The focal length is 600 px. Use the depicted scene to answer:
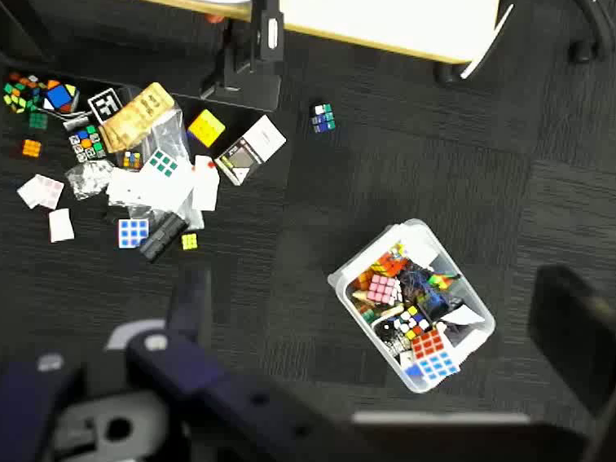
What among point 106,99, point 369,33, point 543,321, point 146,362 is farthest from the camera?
point 106,99

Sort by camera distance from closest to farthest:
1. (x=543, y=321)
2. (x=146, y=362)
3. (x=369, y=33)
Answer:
(x=146, y=362) < (x=543, y=321) < (x=369, y=33)

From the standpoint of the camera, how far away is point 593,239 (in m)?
1.601

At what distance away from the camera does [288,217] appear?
1375 mm

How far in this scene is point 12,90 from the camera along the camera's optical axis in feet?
3.848

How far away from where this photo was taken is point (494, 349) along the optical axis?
1.554 m

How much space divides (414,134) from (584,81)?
474mm

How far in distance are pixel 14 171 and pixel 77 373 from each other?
1.242 metres

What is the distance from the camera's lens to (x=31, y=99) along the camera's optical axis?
1.188 metres

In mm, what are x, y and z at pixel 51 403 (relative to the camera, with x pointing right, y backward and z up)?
(-41, -93, -28)

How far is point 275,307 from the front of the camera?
4.549ft

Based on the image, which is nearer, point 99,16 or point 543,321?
point 543,321

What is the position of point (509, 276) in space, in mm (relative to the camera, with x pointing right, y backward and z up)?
(502, -1547, -114)

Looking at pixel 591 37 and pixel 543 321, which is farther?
pixel 591 37

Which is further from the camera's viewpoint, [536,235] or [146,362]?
[536,235]

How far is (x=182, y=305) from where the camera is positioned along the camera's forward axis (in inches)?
5.12

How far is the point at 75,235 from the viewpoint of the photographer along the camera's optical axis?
4.069 ft

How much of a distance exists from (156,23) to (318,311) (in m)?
0.746

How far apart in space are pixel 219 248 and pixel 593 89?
1.021 meters

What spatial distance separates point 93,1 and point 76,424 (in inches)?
51.73

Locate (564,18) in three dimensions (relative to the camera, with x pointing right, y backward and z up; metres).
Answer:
(0.626, -1.525, 0.524)

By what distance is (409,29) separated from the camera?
1.649 feet

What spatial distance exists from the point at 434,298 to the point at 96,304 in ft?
2.495
